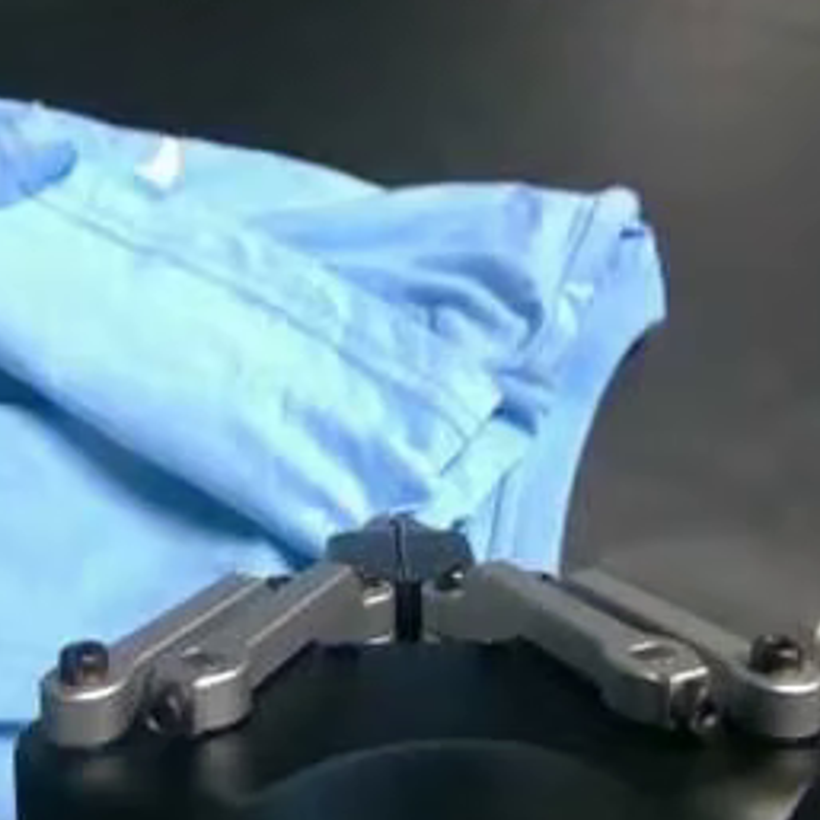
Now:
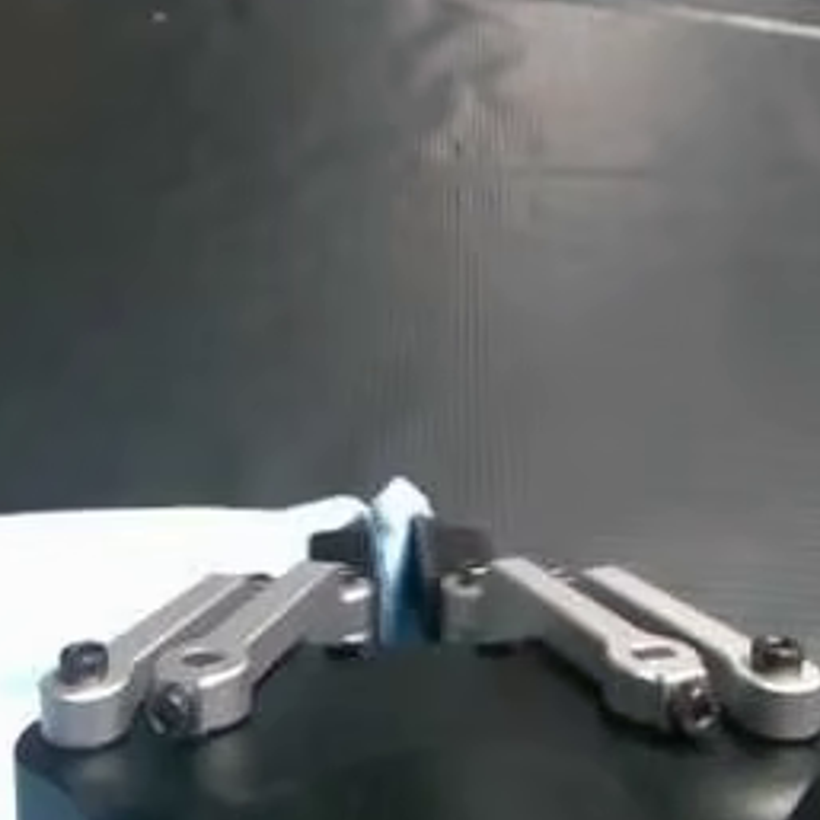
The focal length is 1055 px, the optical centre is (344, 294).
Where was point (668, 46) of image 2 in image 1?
out of view
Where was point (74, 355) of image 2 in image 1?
[316, 71]
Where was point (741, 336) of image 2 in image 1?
out of view
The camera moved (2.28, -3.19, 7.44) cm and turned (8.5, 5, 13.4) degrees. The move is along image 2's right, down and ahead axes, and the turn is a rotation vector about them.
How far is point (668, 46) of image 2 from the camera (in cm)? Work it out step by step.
In image 1: out of view, so can't triangulate
Depth by eye ≈ 42.7 cm
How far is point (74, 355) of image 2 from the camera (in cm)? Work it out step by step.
In image 1: (316, 71)
Lens distortion: small
With the camera's turn undone = (316, 71) rotated by (-8.5, -5, -13.4) degrees = (193, 251)
Disparity in x = 193 - 74 = 119 px
Pixels from centre = 193 - 344 = -151 px
Depth = (focal length · move right - pixels from centre · move ahead) / disparity = (1055 · 2.28 - (-151) · 7.44) / 119 = (2405.4 - (-1123.44)) / 119 = 3528.84 / 119 = 29.7 cm
